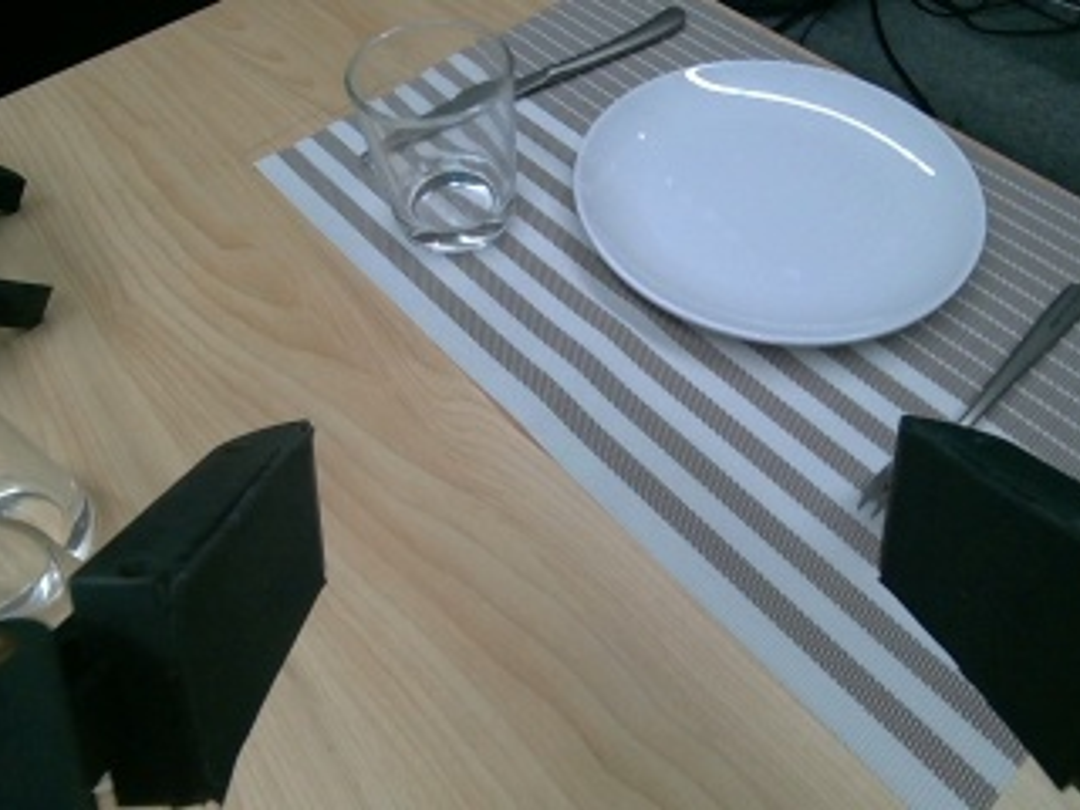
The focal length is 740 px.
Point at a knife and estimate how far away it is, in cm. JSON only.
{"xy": [595, 52], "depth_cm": 44.9}
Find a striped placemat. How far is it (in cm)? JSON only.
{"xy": [707, 443], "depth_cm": 31.2}
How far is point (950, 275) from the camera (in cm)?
33.6
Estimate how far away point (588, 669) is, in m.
0.266
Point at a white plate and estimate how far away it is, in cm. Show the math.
Pixel: (774, 190)
Edges: (571, 183), (985, 221)
Size in the image = sqrt((985 - 571)**2 + (221 - 183)**2) = 416 px
Real size ~ 20.1 cm
Depth = focal length * real size / size in the image = 740 * 20.1 / 416 = 35.8 cm
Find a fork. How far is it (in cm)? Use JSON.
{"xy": [990, 386], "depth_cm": 31.8}
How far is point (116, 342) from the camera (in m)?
0.352
